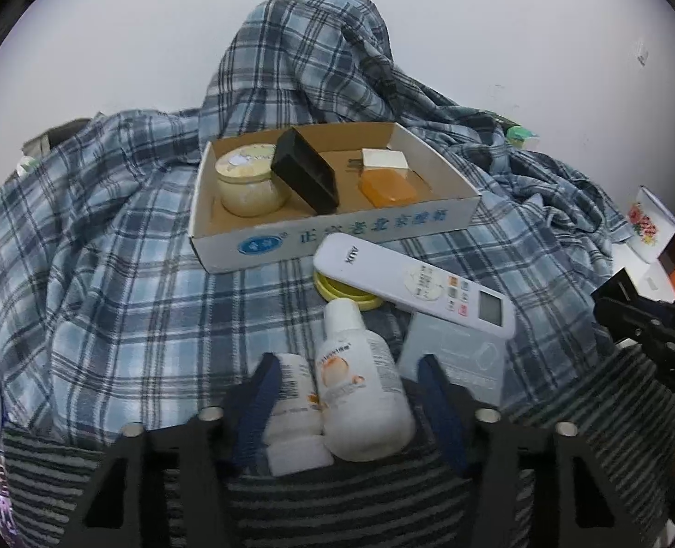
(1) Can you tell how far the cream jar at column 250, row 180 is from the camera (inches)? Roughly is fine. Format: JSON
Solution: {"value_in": 9}
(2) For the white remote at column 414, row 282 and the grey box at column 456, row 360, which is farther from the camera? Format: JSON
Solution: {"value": "white remote"}
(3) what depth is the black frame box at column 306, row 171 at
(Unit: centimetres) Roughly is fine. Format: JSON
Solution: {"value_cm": 22}
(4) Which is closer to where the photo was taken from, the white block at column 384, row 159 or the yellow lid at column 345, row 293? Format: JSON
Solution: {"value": "yellow lid"}
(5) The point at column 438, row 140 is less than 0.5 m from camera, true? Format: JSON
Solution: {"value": true}
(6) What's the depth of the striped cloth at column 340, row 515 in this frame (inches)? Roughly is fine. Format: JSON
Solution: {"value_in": 3}
